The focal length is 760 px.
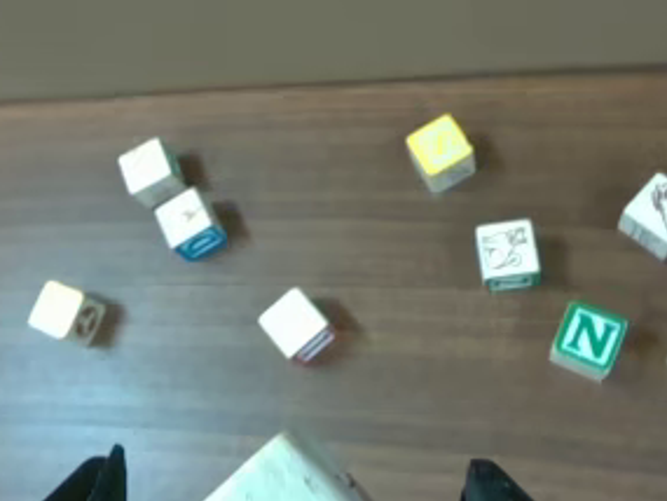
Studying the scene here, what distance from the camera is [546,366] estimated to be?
429 millimetres

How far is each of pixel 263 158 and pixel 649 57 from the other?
0.248 m

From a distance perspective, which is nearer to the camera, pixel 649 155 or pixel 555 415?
pixel 555 415

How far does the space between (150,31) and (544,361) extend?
30.8cm

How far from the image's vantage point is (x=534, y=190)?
46.2cm

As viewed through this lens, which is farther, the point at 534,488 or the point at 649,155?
the point at 649,155

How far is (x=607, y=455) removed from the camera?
40.9cm

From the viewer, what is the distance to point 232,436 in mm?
454

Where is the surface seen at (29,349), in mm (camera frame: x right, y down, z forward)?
(-204, 67, 501)

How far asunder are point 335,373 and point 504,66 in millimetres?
219

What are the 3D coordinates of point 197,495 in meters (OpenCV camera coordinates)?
(-0.080, 0.143, 0.448)

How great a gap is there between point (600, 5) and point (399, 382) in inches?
9.35

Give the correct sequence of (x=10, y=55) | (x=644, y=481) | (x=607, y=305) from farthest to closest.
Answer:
(x=10, y=55), (x=607, y=305), (x=644, y=481)

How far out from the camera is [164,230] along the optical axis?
0.473 m

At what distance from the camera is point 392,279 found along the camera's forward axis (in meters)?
0.463

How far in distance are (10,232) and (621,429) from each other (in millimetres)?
416

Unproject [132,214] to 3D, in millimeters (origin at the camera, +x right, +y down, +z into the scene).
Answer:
(-139, -25, 516)

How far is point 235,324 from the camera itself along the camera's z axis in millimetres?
476

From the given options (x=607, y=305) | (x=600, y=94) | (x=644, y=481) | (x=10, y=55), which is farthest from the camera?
(x=10, y=55)

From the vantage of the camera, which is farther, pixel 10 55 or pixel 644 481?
pixel 10 55

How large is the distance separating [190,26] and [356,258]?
176 millimetres

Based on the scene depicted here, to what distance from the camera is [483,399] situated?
0.431 m

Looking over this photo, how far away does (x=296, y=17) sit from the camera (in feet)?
1.458
